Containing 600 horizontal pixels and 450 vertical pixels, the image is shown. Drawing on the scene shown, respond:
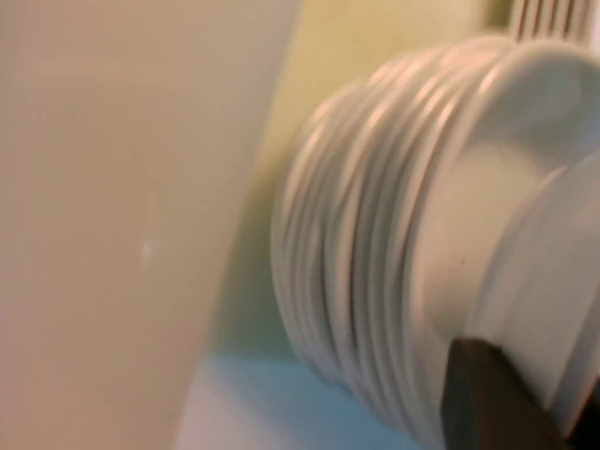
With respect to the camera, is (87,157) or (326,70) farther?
(326,70)

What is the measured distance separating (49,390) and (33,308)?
0.098ft

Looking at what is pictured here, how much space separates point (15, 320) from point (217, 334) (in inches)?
2.88

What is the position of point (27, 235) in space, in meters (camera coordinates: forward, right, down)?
(0.184, -0.089, 0.004)

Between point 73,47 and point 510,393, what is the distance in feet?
0.547

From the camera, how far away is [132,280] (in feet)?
0.670

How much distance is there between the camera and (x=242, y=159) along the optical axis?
0.224 meters

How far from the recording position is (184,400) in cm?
21.9

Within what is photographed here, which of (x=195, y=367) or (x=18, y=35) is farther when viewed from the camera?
(x=195, y=367)

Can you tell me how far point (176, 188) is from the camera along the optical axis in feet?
0.691

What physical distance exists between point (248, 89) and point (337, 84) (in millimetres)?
43

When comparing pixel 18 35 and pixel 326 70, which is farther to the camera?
pixel 326 70

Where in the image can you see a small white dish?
(576,250)

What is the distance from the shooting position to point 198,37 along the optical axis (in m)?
0.210

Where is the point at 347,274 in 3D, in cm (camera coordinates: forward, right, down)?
(16.7, 1.4, 1.4)

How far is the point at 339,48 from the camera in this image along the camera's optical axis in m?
0.245

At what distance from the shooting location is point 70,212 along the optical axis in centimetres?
19.1

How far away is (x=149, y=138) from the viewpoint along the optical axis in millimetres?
203
